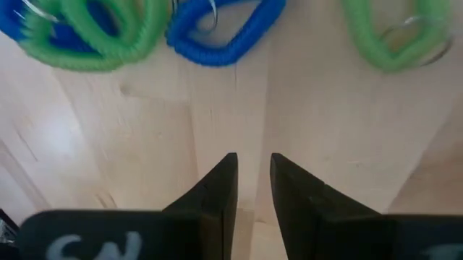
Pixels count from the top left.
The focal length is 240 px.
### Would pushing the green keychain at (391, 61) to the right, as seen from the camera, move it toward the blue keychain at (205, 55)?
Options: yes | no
no

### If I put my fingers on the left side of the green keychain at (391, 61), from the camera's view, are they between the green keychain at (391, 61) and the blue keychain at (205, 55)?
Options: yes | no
yes

